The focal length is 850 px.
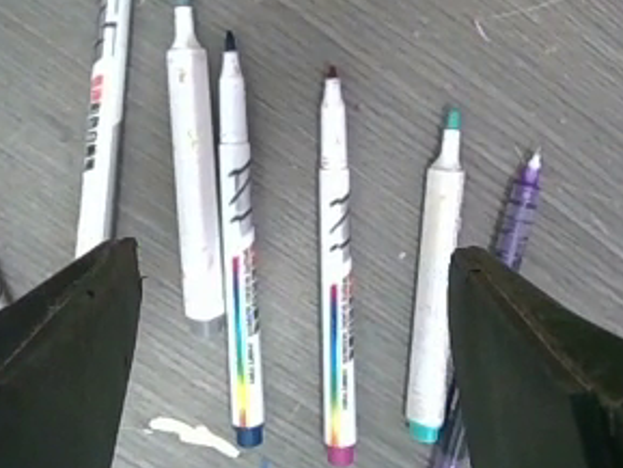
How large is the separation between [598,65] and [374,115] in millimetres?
82

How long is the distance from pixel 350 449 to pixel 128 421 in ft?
0.243

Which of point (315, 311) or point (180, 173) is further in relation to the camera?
point (315, 311)

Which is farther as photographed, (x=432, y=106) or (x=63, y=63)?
(x=432, y=106)

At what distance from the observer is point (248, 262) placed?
10.77 inches

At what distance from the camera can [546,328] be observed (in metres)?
0.103

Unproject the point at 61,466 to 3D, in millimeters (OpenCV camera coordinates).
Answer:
(-31, 29, 107)

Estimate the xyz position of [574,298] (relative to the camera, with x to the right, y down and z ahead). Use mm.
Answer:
(93, 22, 303)

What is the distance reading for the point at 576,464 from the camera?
0.083 m

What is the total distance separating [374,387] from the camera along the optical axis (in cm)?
29.6

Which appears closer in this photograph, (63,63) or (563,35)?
(63,63)

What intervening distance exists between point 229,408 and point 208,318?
0.117 feet

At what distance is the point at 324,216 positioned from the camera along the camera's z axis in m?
0.277

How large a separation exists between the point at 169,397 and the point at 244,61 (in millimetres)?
114

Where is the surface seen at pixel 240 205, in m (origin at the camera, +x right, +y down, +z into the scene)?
(-0.023, -0.009, 0.270)

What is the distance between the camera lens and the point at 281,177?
0.280 meters

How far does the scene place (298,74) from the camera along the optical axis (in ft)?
0.905

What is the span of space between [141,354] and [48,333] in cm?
18.4

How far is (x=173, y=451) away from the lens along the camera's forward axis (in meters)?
0.289

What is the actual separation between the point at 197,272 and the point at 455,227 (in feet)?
0.283

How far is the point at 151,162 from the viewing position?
0.273 m
